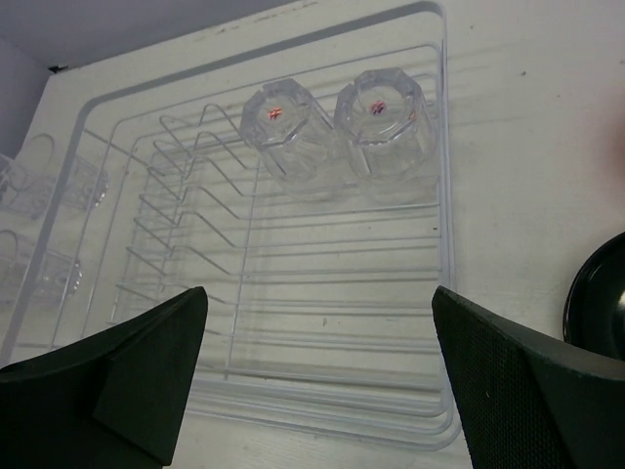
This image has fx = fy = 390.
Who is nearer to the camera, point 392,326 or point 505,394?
point 505,394
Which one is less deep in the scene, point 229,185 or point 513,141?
point 513,141
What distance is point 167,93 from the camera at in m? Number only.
0.569
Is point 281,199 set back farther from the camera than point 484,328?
yes
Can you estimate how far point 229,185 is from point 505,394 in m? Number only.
0.410
